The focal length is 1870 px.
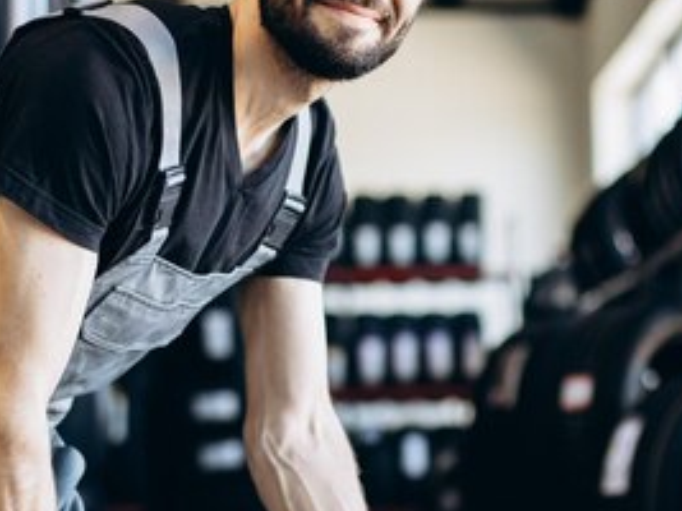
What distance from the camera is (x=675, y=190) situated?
7.47 meters

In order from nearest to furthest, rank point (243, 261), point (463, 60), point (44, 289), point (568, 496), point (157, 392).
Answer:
point (44, 289)
point (243, 261)
point (568, 496)
point (157, 392)
point (463, 60)

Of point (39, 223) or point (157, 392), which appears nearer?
point (39, 223)

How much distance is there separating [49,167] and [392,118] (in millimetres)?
11591

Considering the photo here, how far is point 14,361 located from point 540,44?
12.0 metres

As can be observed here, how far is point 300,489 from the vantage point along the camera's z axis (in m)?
2.29

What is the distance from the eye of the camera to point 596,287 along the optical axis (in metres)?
9.32

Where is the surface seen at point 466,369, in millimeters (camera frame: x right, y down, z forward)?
(684, 622, 10181)

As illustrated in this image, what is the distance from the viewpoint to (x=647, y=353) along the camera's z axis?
19.0 feet

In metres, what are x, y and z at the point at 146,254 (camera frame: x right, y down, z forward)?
(-0.21, 0.00, 2.06)

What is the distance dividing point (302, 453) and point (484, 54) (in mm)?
11404

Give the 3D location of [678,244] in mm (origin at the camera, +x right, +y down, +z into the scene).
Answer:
(1369, -46, 7584)

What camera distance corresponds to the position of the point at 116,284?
2.09 m

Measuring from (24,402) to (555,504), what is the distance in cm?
423

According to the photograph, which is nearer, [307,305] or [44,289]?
[44,289]

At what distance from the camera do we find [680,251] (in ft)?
25.2

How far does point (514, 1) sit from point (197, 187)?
11729mm

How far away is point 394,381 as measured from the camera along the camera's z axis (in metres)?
10.2

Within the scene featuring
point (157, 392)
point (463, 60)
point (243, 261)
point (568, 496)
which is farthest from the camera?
point (463, 60)

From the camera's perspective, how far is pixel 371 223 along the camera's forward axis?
34.8 feet

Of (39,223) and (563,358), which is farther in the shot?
(563,358)

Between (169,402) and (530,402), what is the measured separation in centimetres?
320

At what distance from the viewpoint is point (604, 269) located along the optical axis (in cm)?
894
